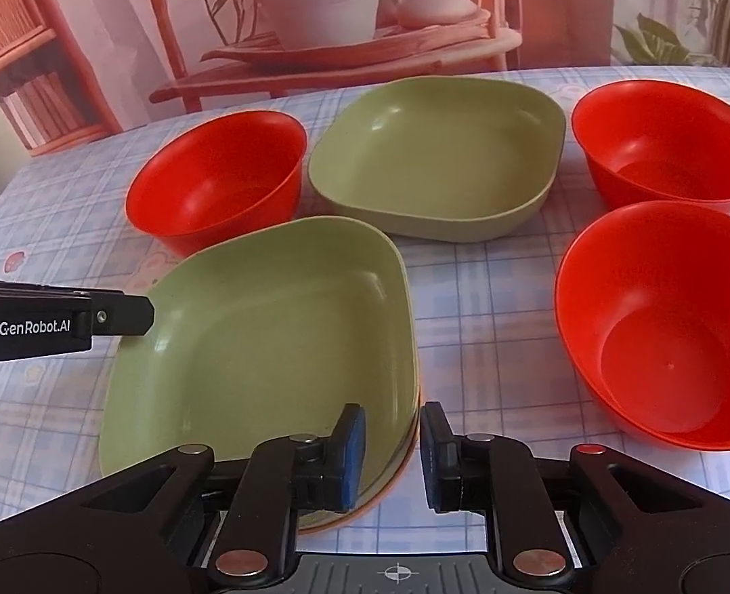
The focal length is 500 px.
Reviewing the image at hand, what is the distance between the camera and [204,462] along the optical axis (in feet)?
0.28

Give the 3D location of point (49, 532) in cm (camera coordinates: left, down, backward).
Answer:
(4.5, 3.3, -5.6)

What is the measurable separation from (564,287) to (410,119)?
0.20 meters

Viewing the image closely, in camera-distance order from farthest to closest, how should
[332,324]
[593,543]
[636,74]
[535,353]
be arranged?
[636,74]
[535,353]
[332,324]
[593,543]

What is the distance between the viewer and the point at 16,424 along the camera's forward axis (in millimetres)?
255

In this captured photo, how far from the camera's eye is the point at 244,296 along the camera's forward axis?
21.6cm

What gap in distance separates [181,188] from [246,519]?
28.8 cm

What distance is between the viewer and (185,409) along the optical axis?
195mm

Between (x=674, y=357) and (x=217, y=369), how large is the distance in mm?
200

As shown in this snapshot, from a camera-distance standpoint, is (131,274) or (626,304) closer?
(626,304)

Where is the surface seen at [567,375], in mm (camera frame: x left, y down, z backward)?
(-89, 35, -210)

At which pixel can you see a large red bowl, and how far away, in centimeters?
(219, 178), 32.4 centimeters

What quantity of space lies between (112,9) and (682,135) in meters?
0.60

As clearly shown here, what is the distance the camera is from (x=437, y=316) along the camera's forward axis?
24.6 cm

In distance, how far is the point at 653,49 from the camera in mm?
483

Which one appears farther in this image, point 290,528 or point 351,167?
point 351,167

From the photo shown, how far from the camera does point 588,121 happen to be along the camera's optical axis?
0.838 ft

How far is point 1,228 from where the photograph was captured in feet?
1.35
